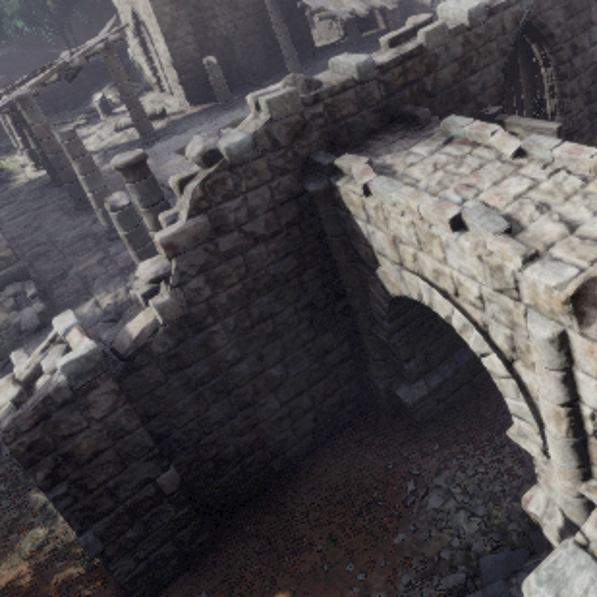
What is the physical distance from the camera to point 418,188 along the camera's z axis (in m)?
7.86

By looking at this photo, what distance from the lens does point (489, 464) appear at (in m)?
10.0

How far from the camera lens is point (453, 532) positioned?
9.37m

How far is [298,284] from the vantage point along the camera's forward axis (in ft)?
33.4

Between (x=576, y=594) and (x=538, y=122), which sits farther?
(x=538, y=122)

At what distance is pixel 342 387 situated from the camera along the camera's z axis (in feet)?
37.6

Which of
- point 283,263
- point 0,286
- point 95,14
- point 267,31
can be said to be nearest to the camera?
point 283,263

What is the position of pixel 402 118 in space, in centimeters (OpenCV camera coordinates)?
(175, -299, 982)

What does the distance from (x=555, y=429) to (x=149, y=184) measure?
26.2 feet

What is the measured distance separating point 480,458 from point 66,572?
22.3 ft

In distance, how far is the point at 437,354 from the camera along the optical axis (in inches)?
427

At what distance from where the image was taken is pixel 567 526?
7638 millimetres

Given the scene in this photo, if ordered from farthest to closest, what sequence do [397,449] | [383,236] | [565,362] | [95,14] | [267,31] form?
[95,14] > [267,31] > [397,449] > [383,236] > [565,362]

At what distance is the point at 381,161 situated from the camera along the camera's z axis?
29.2 feet

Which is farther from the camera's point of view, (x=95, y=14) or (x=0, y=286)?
(x=95, y=14)

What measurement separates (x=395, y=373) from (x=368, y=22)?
979 inches

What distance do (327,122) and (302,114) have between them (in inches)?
18.0

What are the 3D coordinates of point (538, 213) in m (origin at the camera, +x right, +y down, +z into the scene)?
(2.67, -0.94, 6.47)

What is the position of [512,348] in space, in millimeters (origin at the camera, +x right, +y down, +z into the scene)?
(2476, 567, 6891)

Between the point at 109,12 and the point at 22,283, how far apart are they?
36242 millimetres

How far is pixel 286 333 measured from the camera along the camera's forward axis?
1039cm

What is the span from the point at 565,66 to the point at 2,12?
33.7 m

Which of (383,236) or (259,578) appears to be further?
(259,578)
